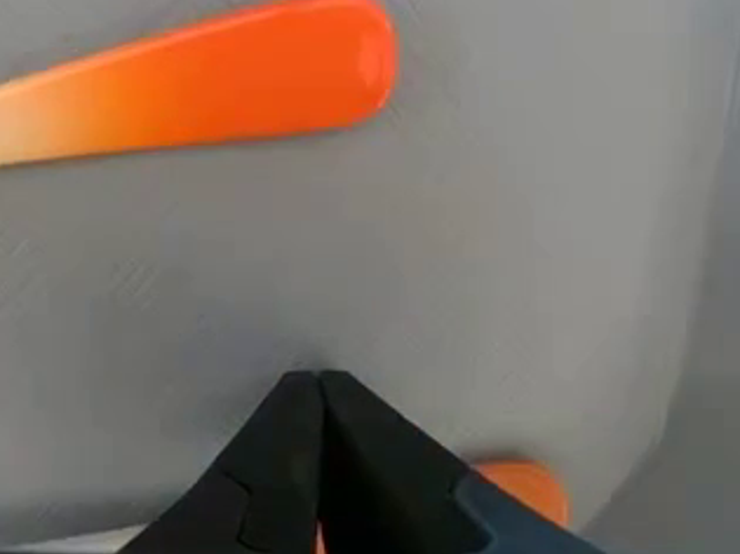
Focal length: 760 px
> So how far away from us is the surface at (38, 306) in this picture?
9.2 centimetres
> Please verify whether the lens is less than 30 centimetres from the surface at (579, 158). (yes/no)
yes
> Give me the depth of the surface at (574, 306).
12.3 centimetres
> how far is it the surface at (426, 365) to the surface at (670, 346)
4.3 centimetres
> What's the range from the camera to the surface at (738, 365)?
13.6 centimetres
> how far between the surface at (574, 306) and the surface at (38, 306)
7.9 centimetres
